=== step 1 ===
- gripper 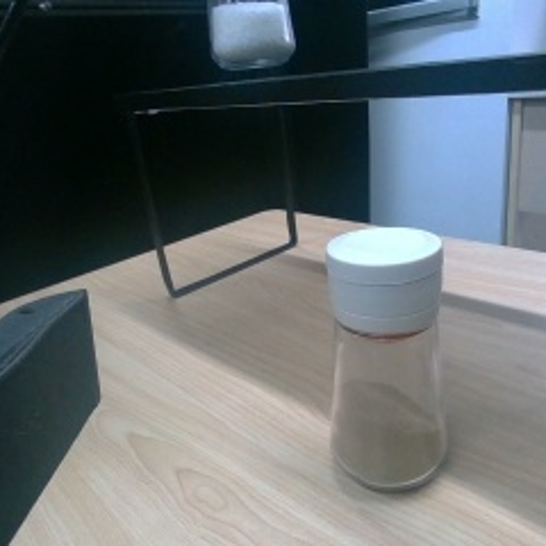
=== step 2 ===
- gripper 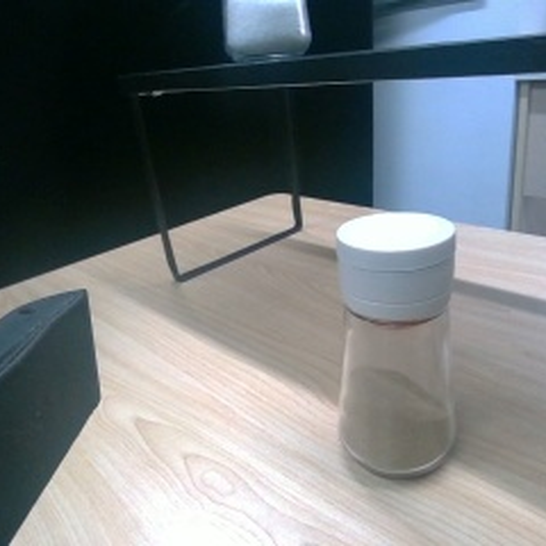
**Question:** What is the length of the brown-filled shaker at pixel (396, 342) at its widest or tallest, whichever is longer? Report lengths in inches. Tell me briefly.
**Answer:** That's around 6.6 inches.

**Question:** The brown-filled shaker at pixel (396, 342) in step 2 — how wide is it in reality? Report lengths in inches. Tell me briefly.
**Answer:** Just about 2.4 inches.

